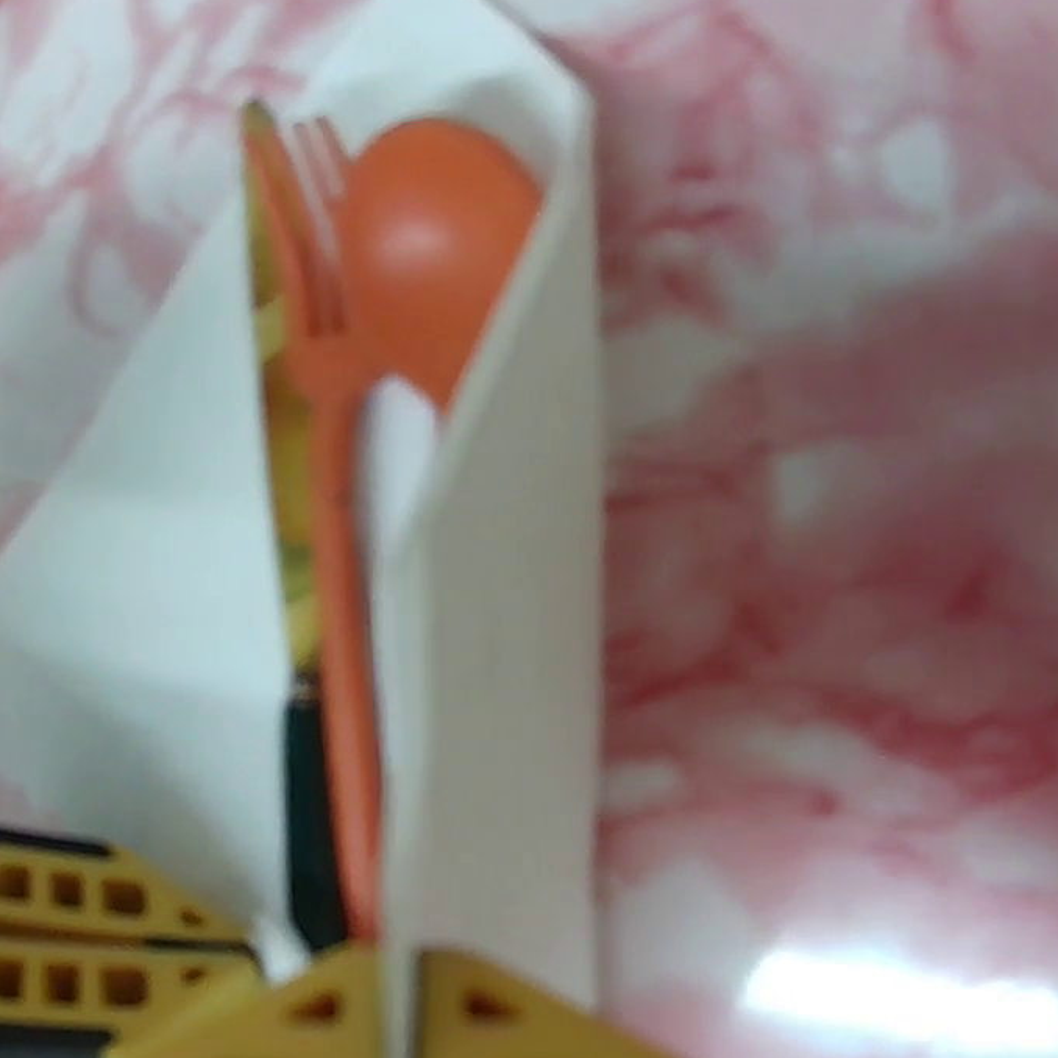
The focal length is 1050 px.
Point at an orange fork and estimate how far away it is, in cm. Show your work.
Position in the image: (330, 365)
Edge pixels: (295, 127), (380, 784)
Span in the image = √((380 − 295)² + (784 − 127)²) = 662 px
True span ≈ 12.0 cm
Distance from the camera = focal length × true span ÷ span in the image = 1050 × 12.0 ÷ 662 = 19.0 cm
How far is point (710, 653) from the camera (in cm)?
14.2
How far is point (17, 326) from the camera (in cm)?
25.2
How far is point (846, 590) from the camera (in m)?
0.129
